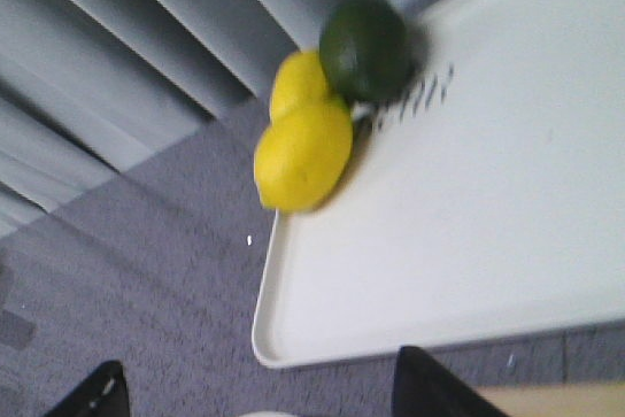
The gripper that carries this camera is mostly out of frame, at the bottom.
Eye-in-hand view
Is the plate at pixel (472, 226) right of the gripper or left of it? right
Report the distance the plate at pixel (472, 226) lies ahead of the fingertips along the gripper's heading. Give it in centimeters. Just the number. 20.4
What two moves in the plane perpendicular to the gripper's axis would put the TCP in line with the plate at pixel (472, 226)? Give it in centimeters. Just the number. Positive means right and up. 11.8, -3.3
